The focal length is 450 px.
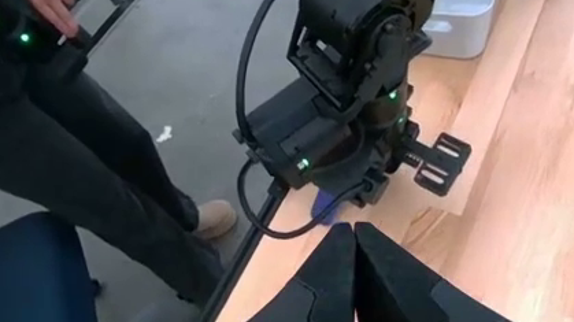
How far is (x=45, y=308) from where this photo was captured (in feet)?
2.957

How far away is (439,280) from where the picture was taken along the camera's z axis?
7.1 centimetres

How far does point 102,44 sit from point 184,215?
136.5 centimetres

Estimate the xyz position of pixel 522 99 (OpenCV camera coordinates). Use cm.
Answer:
(27.8, -7.3, 50.5)

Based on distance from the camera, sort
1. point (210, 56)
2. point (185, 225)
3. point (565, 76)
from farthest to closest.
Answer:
point (210, 56)
point (185, 225)
point (565, 76)

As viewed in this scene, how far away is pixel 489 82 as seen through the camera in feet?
1.736

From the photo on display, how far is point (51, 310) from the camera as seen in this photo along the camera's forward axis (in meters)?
0.896

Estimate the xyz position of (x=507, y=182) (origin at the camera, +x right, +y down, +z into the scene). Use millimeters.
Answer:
(236, 24, 460)

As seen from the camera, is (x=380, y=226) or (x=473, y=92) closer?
(x=380, y=226)

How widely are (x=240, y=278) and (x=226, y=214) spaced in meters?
0.992

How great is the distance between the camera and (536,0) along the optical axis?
1.871 ft

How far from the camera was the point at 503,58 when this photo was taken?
0.541 meters

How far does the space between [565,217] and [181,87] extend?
5.722ft

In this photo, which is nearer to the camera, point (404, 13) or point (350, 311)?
point (350, 311)

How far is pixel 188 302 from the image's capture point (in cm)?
135.9

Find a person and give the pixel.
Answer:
[3,65]

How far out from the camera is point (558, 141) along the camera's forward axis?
465 millimetres

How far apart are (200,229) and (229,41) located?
3.110ft
